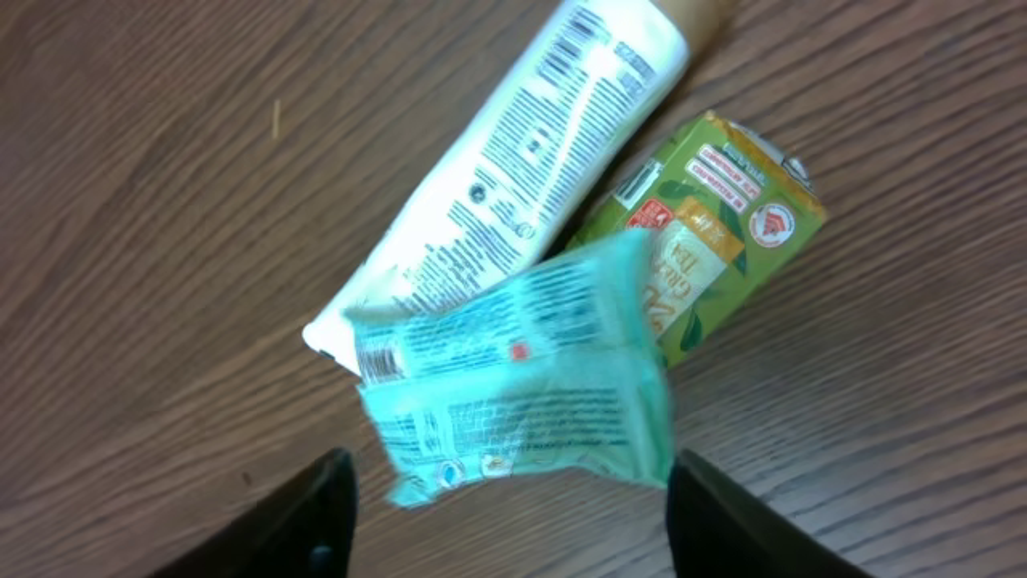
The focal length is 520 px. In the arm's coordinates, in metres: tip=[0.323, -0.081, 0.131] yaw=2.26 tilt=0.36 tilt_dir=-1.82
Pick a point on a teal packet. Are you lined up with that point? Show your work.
Teal packet: at (515, 384)
Spot straight below the gripper: (562, 360)
Offset right in the image ~ -0.016 m
Offset up in the image ~ -0.010 m
Image right, in the arm's axes = (cos(yaw), sin(yaw)) = (cos(2.26), sin(2.26)) = (-0.636, 0.772)
Image up, in the arm's axes = (-sin(yaw), cos(yaw)) = (-0.772, -0.636)
Move = offset right * image right + offset up * image up = -0.016 * (-0.636, 0.772) + (-0.010) * (-0.772, -0.636) = (0.018, -0.006) m
Target = tip + move = (0.323, -0.081) + (0.018, -0.006) = (0.341, -0.087) m
Distance to move = sqrt(0.018**2 + (-0.006)**2) = 0.019 m
Lined up (within 0.02 m)? 0.019 < 0.02, so yes
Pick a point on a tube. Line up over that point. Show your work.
Tube: at (597, 71)
Spot straight below the gripper: (562, 360)
Offset right in the image ~ 0.008 m
Offset up in the image ~ 0.095 m
Image right, in the arm's axes = (cos(yaw), sin(yaw)) = (cos(2.26), sin(2.26)) = (-0.636, 0.772)
Image up, in the arm's axes = (-sin(yaw), cos(yaw)) = (-0.772, -0.636)
Move = offset right * image right + offset up * image up = 0.008 * (-0.636, 0.772) + 0.095 * (-0.772, -0.636) = (-0.078, -0.054) m
Target = tip + move = (0.323, -0.081) + (-0.078, -0.054) = (0.245, -0.135) m
Distance to move = sqrt((-0.078)**2 + (-0.054)**2) = 0.095 m
Lined up to begin with (within 0.02 m)? 0.095 >= 0.02, so no
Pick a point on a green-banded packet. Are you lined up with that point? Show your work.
Green-banded packet: at (718, 191)
Spot straight below the gripper: (562, 360)
Offset right in the image ~ 0.048 m
Offset up in the image ~ 0.055 m
Image right, in the arm's axes = (cos(yaw), sin(yaw)) = (cos(2.26), sin(2.26)) = (-0.636, 0.772)
Image up, in the arm's axes = (-sin(yaw), cos(yaw)) = (-0.772, -0.636)
Move = offset right * image right + offset up * image up = 0.048 * (-0.636, 0.772) + 0.055 * (-0.772, -0.636) = (-0.073, 0.002) m
Target = tip + move = (0.323, -0.081) + (-0.073, 0.002) = (0.250, -0.079) m
Distance to move = sqrt((-0.073)**2 + 0.002**2) = 0.073 m
Lined up (within 0.02 m)? 0.073 >= 0.02, so no
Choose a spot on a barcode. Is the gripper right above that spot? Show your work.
Barcode: at (639, 182)
Spot straight below the gripper: (562, 360)
Offset right in the image ~ 0.023 m
Offset up in the image ~ 0.059 m
Image right, in the arm's axes = (cos(yaw), sin(yaw)) = (cos(2.26), sin(2.26)) = (-0.636, 0.772)
Image up, in the arm's axes = (-sin(yaw), cos(yaw)) = (-0.772, -0.636)
Move = offset right * image right + offset up * image up = 0.023 * (-0.636, 0.772) + 0.059 * (-0.772, -0.636) = (-0.060, -0.020) m
Target = tip + move = (0.323, -0.081) + (-0.060, -0.020) = (0.263, -0.101) m
Distance to move = sqrt((-0.060)**2 + (-0.020)**2) = 0.063 m
Lined up (within 0.02 m)? 0.063 >= 0.02, so no
